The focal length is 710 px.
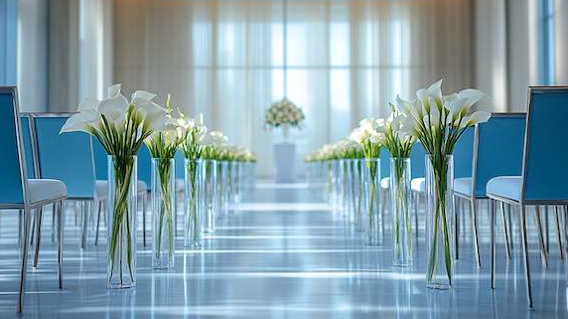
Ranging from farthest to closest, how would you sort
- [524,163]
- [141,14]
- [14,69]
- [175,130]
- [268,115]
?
1. [141,14]
2. [268,115]
3. [14,69]
4. [175,130]
5. [524,163]

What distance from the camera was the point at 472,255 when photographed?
3.98 metres

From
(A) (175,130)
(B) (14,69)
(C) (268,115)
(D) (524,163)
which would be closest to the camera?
(D) (524,163)

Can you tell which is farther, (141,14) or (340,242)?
(141,14)

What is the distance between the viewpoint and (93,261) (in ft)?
12.2

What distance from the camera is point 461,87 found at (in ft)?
53.0

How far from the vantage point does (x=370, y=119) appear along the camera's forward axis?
4063mm

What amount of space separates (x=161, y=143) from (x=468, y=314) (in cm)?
161

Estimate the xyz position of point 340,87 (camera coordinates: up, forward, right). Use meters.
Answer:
(1.69, 16.72, 1.33)

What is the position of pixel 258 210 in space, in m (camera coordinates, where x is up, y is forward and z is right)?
(-0.53, 7.42, -0.27)

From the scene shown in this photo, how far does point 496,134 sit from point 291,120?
366 inches

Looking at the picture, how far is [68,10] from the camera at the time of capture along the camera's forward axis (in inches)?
492

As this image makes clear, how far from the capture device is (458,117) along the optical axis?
2684 millimetres

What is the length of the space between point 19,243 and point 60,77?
28.1 feet

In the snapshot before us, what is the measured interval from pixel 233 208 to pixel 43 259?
385 cm

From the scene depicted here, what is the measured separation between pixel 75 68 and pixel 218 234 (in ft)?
28.0

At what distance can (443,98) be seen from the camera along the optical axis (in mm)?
2695

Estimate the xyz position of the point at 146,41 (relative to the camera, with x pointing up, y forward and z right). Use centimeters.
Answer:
(276, 1647, -321)

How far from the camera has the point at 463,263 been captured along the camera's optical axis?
3.66m

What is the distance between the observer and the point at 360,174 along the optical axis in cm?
522

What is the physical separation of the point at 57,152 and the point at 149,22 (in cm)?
1323

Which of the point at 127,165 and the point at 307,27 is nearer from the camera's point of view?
the point at 127,165

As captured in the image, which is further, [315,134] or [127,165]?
[315,134]
